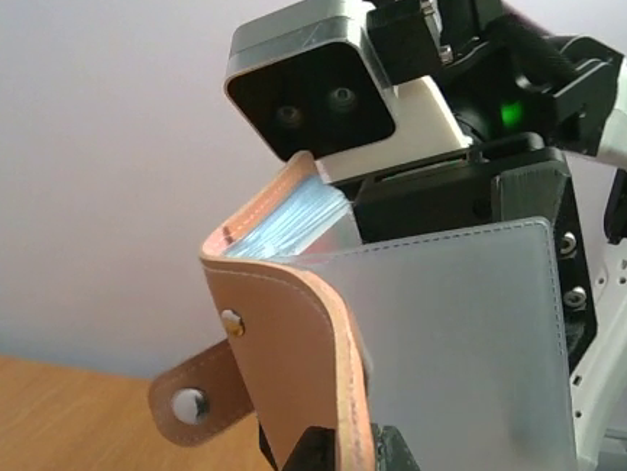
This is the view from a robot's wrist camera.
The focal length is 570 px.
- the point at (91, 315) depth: 0.827 m
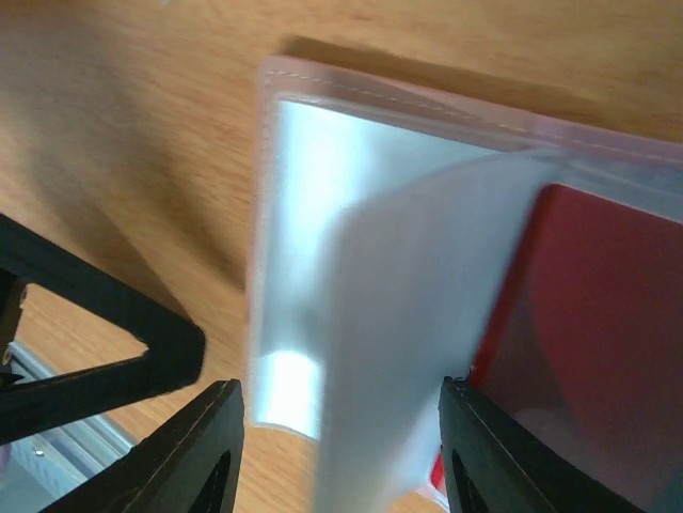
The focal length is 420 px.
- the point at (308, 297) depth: 0.119 m
